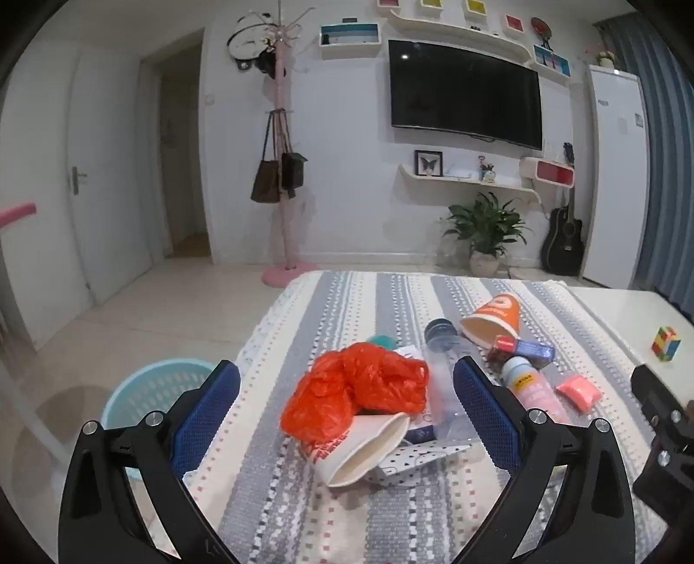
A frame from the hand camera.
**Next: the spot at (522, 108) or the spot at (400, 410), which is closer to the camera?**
spot at (400, 410)

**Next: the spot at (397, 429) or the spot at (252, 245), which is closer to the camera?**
spot at (397, 429)

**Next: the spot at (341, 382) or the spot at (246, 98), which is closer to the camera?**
spot at (341, 382)

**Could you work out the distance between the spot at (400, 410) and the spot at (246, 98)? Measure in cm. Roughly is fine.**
195

